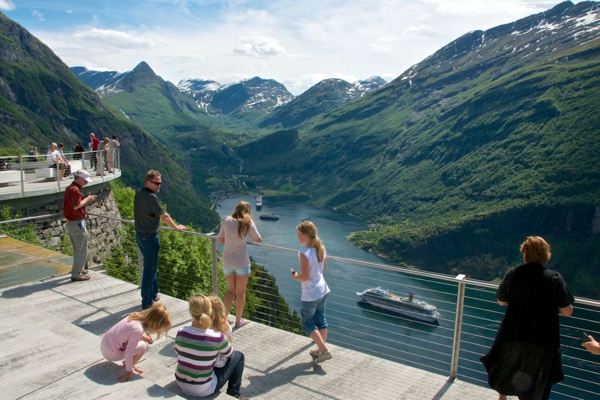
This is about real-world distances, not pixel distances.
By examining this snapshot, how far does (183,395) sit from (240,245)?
2193 mm

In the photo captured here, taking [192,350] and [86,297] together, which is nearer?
[192,350]

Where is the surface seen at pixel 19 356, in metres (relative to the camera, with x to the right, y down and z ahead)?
(-3.13, 1.74, 4.86)

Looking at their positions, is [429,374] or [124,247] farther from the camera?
[124,247]

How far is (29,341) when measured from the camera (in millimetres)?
5262

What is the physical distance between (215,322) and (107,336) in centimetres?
119

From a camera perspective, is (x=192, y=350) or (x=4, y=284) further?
(x=4, y=284)

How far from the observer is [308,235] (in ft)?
17.3

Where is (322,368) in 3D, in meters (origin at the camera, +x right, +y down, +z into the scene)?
(0.28, 2.12, 5.51)

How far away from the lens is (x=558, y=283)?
12.6 ft

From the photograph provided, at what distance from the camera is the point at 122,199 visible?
113 feet

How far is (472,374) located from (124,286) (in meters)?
50.9

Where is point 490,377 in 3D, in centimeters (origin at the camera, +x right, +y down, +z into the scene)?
(189, 176, 433)

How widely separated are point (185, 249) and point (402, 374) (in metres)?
28.8

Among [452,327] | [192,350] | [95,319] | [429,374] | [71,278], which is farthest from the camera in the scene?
[452,327]

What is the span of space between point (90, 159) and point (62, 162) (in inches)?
199

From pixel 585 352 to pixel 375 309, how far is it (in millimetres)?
29595

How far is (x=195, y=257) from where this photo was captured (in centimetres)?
3167

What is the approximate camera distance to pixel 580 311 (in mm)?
66188

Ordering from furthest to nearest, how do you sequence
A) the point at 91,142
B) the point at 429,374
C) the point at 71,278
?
1. the point at 91,142
2. the point at 71,278
3. the point at 429,374

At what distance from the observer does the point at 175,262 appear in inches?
1179

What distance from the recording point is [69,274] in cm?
848

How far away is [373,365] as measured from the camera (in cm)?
563
